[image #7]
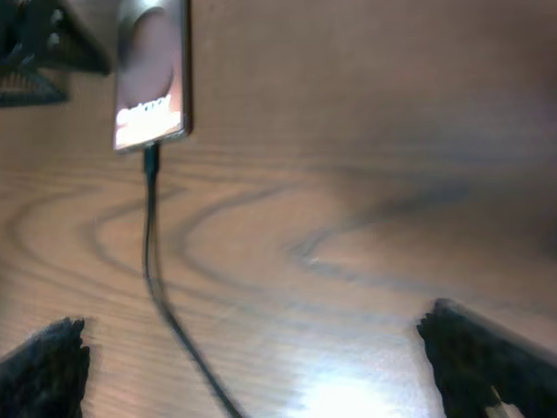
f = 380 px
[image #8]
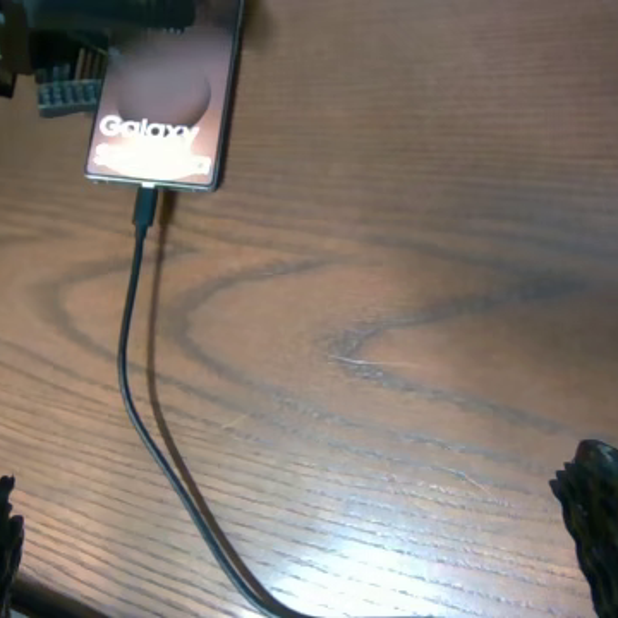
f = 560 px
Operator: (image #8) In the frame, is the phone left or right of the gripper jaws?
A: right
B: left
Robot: B
